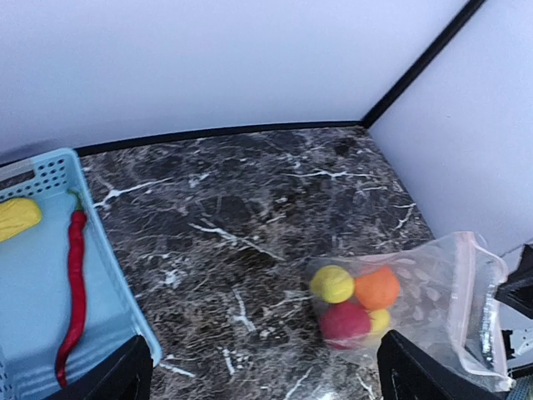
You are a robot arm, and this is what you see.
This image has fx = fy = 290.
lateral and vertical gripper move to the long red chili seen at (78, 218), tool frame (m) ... left by 0.256, down by 0.074
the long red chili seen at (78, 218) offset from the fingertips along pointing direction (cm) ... 24.0
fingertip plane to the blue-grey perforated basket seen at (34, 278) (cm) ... 16.0
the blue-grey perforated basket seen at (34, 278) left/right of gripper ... left
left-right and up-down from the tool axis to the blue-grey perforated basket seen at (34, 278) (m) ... left by 0.305, down by 0.126
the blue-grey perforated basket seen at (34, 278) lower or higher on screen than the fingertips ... higher
